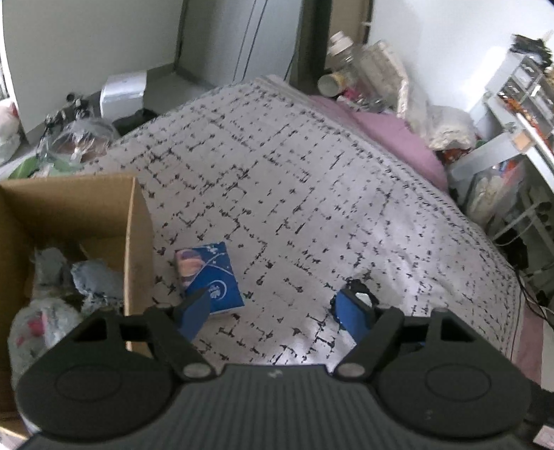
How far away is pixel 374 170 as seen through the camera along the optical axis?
0.409m

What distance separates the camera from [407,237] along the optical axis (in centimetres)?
36.0

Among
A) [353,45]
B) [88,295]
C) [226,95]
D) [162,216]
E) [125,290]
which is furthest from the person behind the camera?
[353,45]

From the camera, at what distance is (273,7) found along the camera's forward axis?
79.9 cm

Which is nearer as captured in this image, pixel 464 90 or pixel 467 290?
pixel 467 290

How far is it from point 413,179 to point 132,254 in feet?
1.496

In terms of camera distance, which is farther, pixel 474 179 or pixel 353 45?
pixel 474 179

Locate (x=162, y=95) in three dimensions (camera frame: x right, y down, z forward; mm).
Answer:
(-576, -656, 1127)

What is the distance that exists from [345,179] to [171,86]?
1.248 m

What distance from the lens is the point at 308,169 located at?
1.222 feet

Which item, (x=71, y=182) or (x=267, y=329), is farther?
(x=267, y=329)

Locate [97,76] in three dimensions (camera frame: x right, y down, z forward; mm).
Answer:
(-836, -702, 868)

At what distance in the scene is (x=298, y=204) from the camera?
33.7 cm

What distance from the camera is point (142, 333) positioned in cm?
7.8

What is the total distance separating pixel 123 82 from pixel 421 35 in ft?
3.899

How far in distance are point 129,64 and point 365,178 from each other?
1.286 m

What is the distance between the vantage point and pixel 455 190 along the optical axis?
85.1 centimetres

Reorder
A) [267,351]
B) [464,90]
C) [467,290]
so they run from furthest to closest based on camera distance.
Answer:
1. [464,90]
2. [467,290]
3. [267,351]

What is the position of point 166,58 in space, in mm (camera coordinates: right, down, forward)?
(-609, -934, 1156)

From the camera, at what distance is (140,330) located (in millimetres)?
78

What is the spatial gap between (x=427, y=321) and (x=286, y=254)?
0.223 meters

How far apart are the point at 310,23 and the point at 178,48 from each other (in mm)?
1071

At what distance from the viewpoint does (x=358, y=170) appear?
0.395 meters
